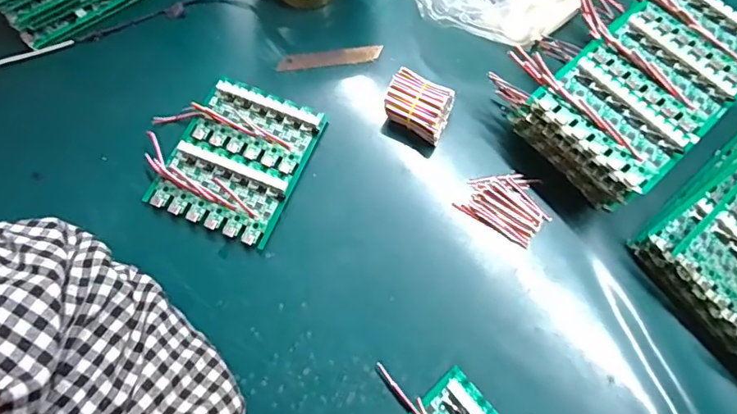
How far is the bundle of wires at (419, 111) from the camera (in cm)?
44.2
